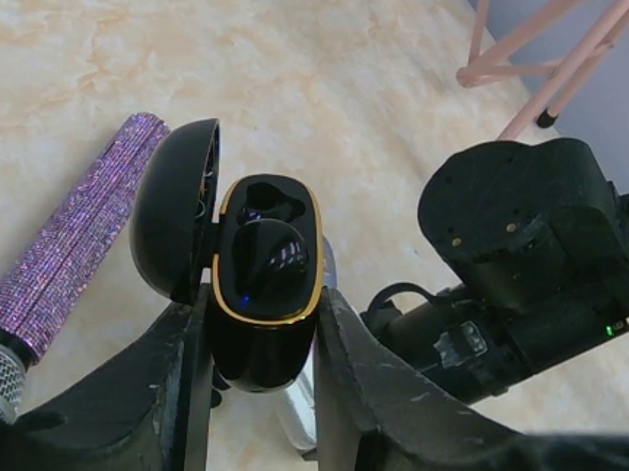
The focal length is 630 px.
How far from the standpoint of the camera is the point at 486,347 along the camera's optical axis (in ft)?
1.02

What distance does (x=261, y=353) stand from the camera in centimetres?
12.3

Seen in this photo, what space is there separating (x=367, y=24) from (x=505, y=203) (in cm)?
47.9

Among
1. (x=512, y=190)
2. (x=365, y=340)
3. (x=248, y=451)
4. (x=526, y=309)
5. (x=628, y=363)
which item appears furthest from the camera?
(x=628, y=363)

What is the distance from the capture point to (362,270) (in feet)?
1.72

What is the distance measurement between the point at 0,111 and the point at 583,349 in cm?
36.4

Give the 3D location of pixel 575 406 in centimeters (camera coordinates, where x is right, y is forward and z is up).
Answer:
(24.2, 61.3, -15.9)

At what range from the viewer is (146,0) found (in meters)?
0.51

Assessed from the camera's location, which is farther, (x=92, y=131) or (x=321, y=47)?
(x=321, y=47)

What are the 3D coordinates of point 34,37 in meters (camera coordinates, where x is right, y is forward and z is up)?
(-0.199, 0.428, 0.141)

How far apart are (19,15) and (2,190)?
14.4 cm

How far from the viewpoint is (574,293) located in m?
0.29

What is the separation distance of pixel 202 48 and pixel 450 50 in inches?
14.33

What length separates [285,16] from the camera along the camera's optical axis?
0.61 metres

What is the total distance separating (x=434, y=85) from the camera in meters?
0.71

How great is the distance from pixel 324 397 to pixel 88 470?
0.07 metres

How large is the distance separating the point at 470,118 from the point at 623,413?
0.34 metres

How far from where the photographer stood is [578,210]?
24.8 cm

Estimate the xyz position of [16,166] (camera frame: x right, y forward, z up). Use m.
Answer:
(-0.187, 0.380, 0.043)

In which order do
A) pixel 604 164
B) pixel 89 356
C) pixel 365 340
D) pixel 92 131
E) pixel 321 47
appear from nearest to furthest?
pixel 365 340 < pixel 89 356 < pixel 92 131 < pixel 321 47 < pixel 604 164

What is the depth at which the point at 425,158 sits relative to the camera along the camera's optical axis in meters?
0.64

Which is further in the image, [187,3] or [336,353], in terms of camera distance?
[187,3]

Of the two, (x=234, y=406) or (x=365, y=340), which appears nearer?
(x=365, y=340)
